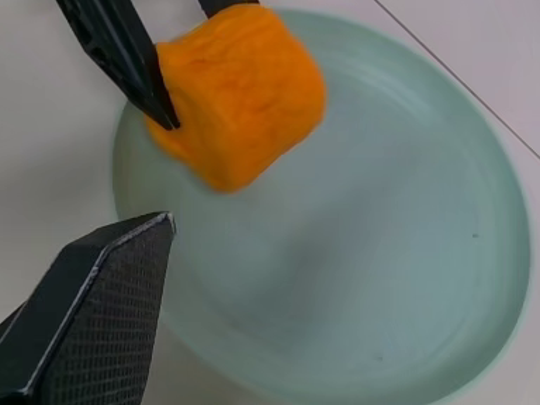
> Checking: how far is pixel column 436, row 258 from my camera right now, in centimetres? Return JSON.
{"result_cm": 25.9}
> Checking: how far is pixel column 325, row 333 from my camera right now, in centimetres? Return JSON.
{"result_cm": 22.3}
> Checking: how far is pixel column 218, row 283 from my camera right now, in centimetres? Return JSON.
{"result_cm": 21.9}
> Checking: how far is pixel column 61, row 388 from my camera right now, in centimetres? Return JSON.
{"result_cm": 6.3}
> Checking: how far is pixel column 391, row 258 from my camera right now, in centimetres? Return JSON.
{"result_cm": 25.3}
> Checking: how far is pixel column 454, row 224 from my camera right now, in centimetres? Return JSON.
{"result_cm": 27.2}
